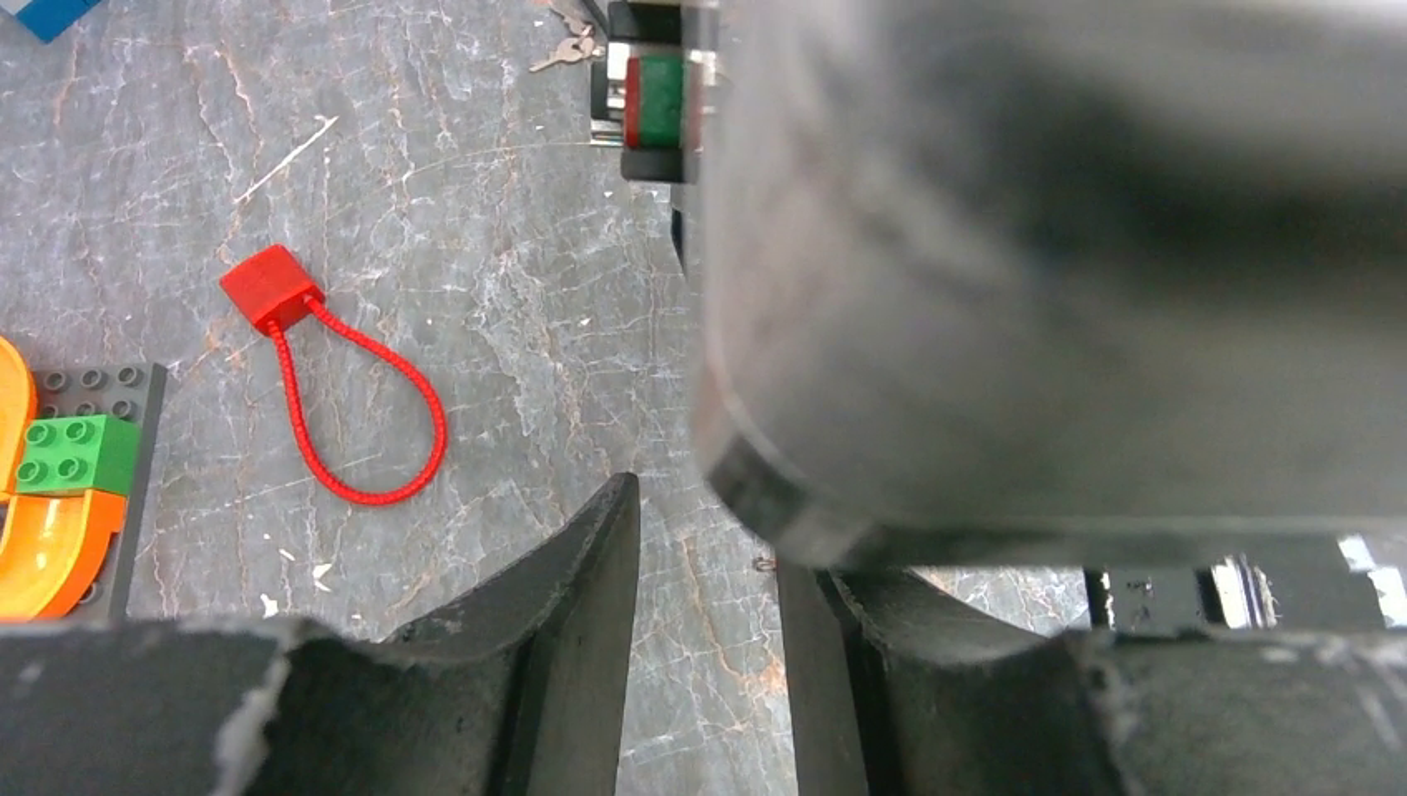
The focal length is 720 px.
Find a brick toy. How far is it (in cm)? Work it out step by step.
Position in the image: (68, 481)
Edge pixels: (78, 417), (78, 491)
Apparent span = 491 − 417 = 74 px
True span ≈ 3.2 cm
Depth = focal length × true span / apparent span = 720 × 3.2 / 74 = 31.1 cm
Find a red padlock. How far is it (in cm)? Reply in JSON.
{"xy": [274, 291], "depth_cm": 33.1}
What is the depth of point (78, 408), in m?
0.318
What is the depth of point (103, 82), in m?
0.392
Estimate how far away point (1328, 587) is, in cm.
30.2
